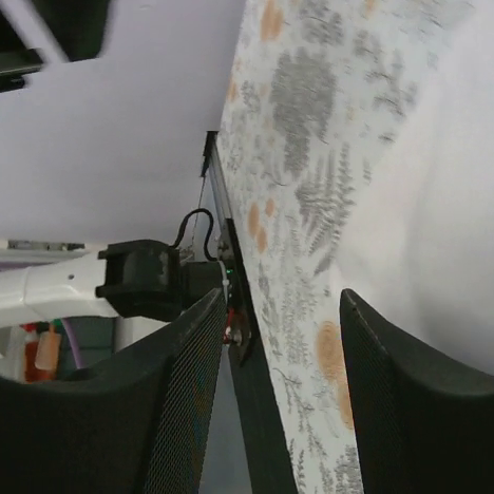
Query: need to line the fingers up with the white cloth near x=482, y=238, which way, left or right?
Result: right
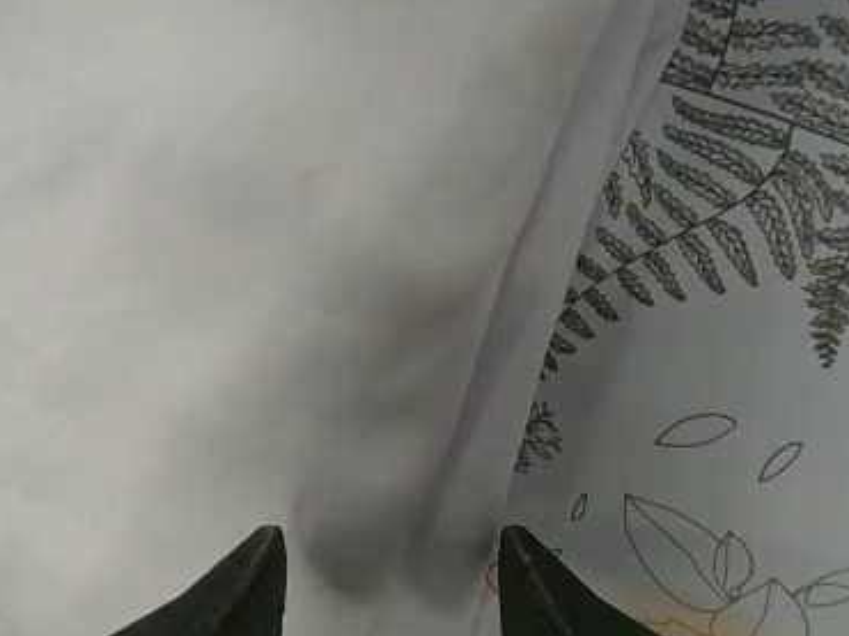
Query: need to line the fingers up with the white cloth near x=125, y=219, which way, left or right?
Result: left
